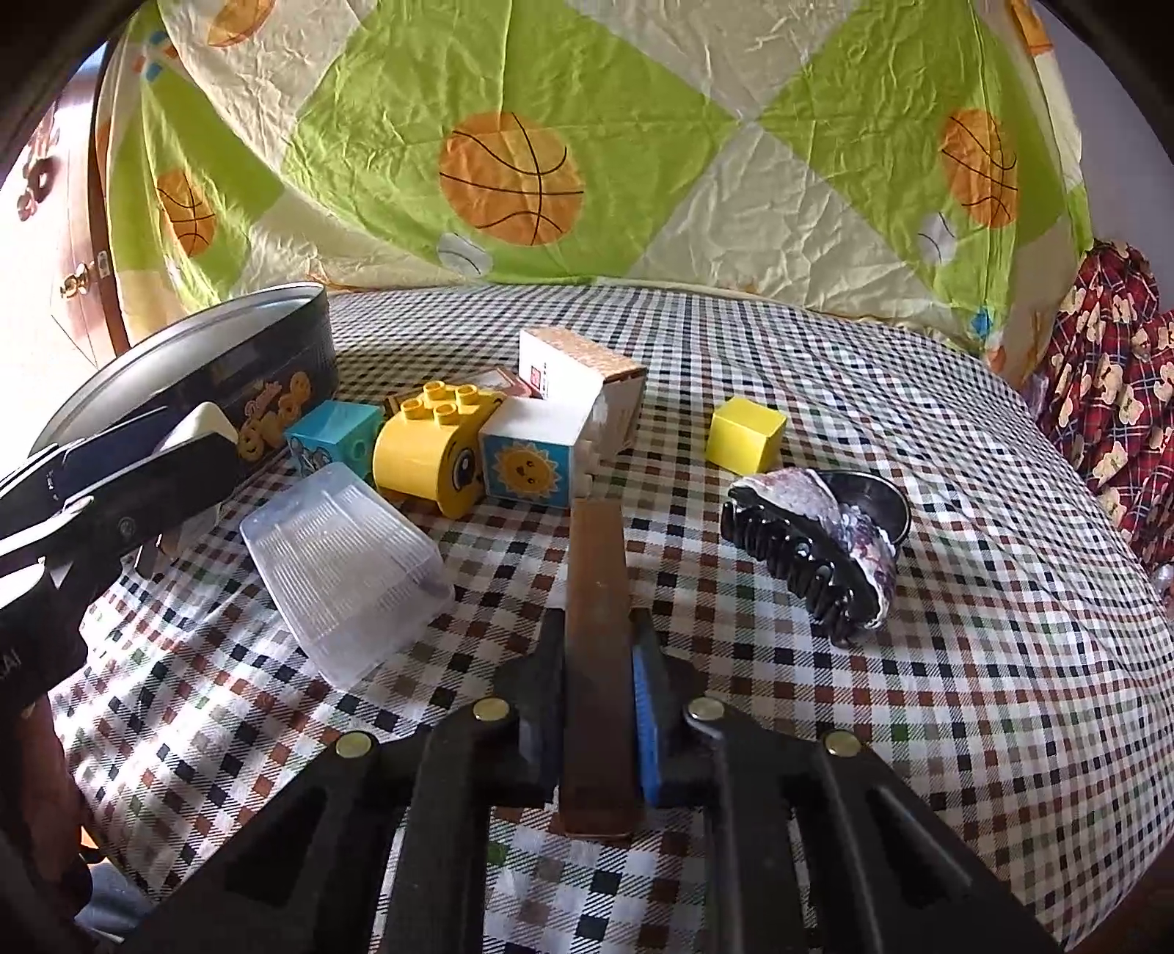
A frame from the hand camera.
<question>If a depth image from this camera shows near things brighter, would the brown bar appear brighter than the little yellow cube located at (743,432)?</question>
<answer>Yes</answer>
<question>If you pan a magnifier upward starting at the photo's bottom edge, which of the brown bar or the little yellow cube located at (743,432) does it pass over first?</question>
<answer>The brown bar</answer>
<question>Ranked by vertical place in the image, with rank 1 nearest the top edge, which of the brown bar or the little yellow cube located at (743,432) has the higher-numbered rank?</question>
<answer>The brown bar</answer>
